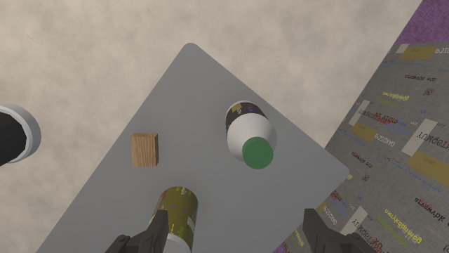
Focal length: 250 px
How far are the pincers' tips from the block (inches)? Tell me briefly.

About 9.2 inches straight-line.

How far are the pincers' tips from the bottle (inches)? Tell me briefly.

About 4.0 inches straight-line.

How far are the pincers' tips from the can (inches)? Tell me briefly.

About 7.0 inches straight-line.

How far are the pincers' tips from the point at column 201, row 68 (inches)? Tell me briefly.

About 9.6 inches straight-line.

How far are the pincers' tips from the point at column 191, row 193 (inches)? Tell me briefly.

About 9.4 inches straight-line.

